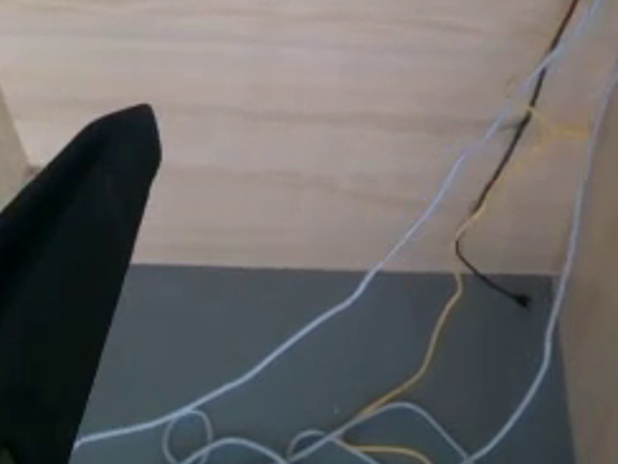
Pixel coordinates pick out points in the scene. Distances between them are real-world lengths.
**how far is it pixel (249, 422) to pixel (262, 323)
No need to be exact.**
14 centimeters

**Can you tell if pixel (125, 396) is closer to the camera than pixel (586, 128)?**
no

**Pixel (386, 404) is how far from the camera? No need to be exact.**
110 centimeters

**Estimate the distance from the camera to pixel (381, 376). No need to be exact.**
113 centimeters

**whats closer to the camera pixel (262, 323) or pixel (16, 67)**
pixel (16, 67)

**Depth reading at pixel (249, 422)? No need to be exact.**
111 centimeters

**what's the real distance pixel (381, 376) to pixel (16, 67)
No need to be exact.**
57 centimeters

